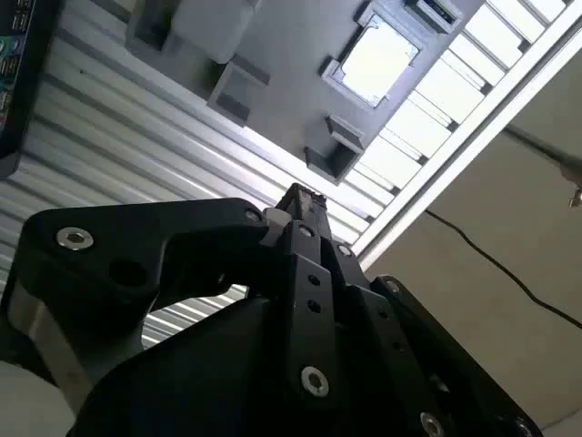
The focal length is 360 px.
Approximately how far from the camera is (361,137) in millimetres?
325

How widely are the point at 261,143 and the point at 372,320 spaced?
0.269 meters

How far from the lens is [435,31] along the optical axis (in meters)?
0.279

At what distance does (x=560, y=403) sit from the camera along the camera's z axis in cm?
208.1

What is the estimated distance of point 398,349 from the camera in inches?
3.16

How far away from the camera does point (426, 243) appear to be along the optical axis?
4.691ft

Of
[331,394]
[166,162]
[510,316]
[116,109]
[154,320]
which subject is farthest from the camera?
[510,316]

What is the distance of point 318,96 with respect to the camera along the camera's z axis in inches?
12.06

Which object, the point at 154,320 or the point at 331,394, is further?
the point at 154,320

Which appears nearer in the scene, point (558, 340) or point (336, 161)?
point (336, 161)

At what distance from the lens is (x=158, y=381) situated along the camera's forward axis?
0.188ft

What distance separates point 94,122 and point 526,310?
6.225ft

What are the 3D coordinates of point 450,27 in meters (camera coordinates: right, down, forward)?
(0.117, -0.138, 0.259)

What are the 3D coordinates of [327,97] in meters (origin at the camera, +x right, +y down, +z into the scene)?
(0.032, -0.102, 0.307)

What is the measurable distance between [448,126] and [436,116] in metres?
0.016

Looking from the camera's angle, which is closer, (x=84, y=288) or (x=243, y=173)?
(x=84, y=288)

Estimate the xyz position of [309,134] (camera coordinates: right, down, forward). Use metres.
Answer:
(0.017, -0.075, 0.324)

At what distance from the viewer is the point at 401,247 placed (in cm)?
143.8

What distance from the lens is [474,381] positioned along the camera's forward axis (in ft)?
0.267

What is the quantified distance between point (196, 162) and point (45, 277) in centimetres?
28.8

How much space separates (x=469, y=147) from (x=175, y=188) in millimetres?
286

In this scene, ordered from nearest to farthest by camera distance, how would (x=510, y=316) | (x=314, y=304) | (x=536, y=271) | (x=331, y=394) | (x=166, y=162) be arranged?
1. (x=331, y=394)
2. (x=314, y=304)
3. (x=166, y=162)
4. (x=536, y=271)
5. (x=510, y=316)

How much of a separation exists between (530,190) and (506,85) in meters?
1.214
